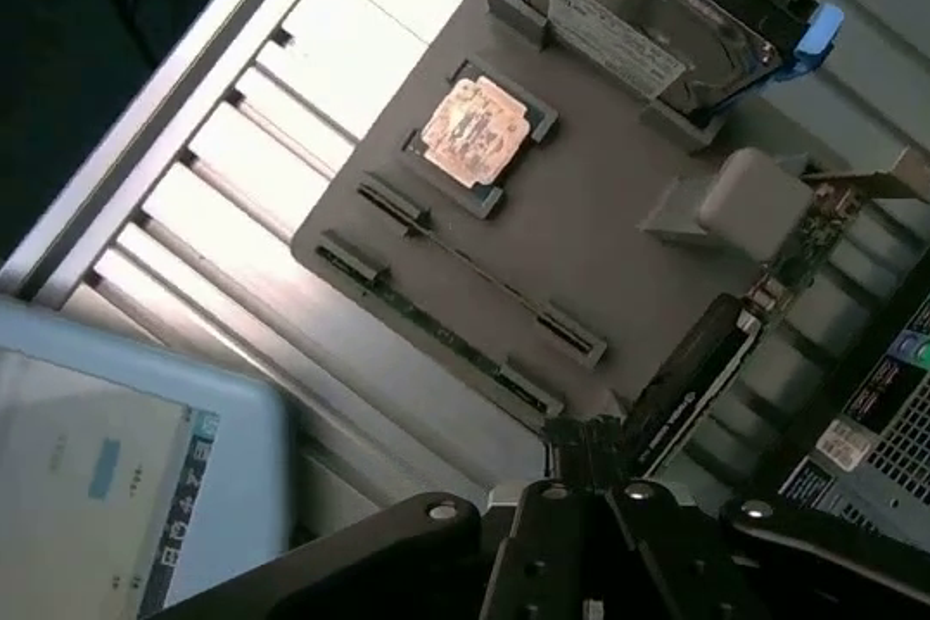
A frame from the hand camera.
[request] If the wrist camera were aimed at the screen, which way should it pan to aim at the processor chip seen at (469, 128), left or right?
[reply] Right.
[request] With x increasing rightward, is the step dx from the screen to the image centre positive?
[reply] Yes.
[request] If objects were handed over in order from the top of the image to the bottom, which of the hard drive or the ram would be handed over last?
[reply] The ram.
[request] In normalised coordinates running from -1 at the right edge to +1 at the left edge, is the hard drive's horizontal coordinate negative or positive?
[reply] Negative.
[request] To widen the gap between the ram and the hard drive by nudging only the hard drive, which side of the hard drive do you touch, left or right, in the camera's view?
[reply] Left.
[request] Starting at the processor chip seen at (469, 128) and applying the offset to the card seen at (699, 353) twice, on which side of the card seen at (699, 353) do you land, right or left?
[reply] Right.
